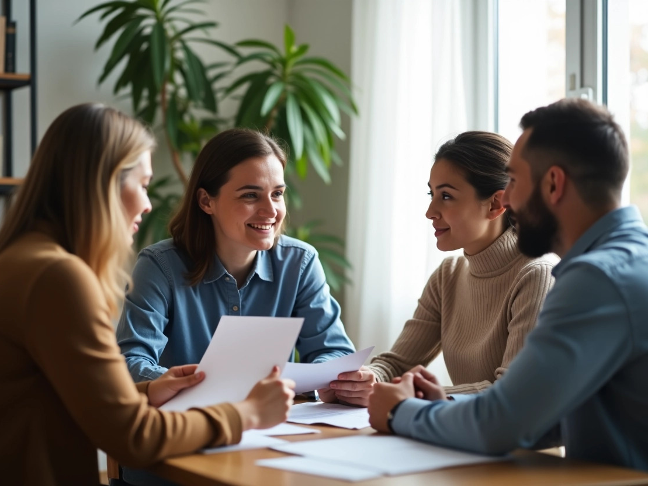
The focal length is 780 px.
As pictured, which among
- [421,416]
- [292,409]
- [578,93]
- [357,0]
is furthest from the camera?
[357,0]

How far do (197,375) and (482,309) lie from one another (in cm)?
80

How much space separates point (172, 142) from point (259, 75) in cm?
54

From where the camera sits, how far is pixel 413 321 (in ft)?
7.37

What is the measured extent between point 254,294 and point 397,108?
178 centimetres

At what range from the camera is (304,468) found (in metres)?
1.19

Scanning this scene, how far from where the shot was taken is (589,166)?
4.40 feet

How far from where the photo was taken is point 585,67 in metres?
3.04

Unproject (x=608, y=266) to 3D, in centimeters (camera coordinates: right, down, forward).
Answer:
(45, 4, 124)

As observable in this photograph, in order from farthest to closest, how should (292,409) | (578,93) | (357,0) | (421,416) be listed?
(357,0) > (578,93) > (292,409) > (421,416)

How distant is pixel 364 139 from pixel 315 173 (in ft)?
2.22

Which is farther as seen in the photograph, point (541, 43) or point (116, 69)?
point (116, 69)

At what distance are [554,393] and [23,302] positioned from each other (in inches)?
33.0

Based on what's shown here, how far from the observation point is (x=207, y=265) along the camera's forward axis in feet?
7.06

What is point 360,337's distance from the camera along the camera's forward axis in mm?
3865

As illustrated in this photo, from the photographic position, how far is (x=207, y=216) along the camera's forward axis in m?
2.26

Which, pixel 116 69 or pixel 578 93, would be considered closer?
pixel 578 93

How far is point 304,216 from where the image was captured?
4.58 metres

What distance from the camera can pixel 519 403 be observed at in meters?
1.19

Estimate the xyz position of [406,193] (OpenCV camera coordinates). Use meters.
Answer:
(0.39, -0.23, 3.67)

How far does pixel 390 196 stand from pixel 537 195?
7.74ft

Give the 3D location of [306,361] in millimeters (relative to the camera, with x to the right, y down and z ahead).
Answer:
(-50, 338, 2234)

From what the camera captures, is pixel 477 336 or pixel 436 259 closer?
pixel 477 336
